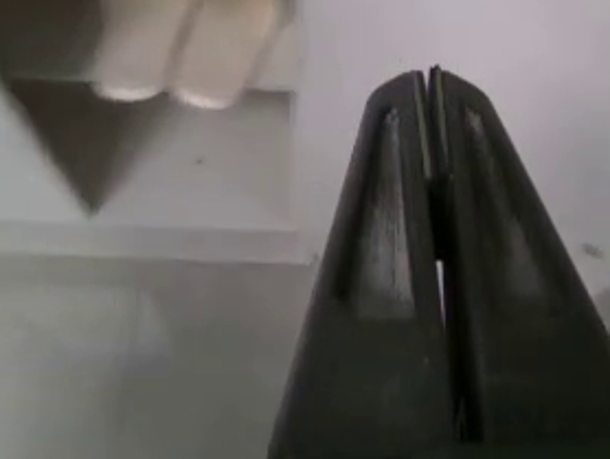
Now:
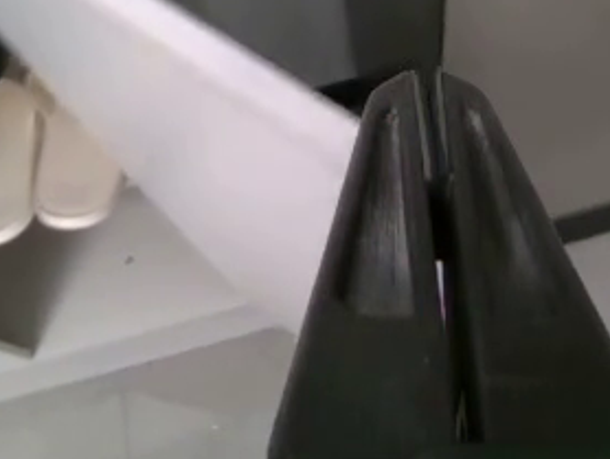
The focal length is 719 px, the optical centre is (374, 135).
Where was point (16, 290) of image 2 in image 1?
[91, 156]
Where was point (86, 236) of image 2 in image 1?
[174, 123]
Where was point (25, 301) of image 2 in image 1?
[96, 168]
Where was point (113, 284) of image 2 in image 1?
[179, 177]
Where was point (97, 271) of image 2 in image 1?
[168, 162]
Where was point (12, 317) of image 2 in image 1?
[81, 178]
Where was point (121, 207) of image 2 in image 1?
[205, 113]
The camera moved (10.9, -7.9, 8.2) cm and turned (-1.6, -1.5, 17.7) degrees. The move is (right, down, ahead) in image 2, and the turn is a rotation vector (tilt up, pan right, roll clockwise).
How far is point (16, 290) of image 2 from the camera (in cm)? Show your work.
Same point in image 1: (91, 156)
Lens distortion: small
Corrected for the turn = (91, 156) rotated by (1.6, 1.5, -17.7) degrees = (129, 217)
Parallax in x = 129 − 16 = 113 px
Pixels from centre = 129 − 374 = -245 px
Depth = (focal length × move right − pixels from centre × move ahead) ÷ parallax = (719 × 10.9 − (-245) × 8.2) ÷ 113 = (7837.1 − (-2009)) ÷ 113 = 9846.1 ÷ 113 = 87.1 cm
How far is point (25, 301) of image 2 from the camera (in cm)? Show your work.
Same point in image 1: (96, 168)
Lens distortion: small
Corrected for the turn = (96, 168) rotated by (1.6, 1.5, -17.7) degrees = (138, 227)
Parallax in x = 138 − 25 = 113 px
Pixels from centre = 138 − 374 = -236 px
Depth = (focal length × move right − pixels from centre × move ahead) ÷ parallax = (719 × 10.9 − (-236) × 8.2) ÷ 113 = (7837.1 − (-1935.2)) ÷ 113 = 9772.3 ÷ 113 = 86.5 cm
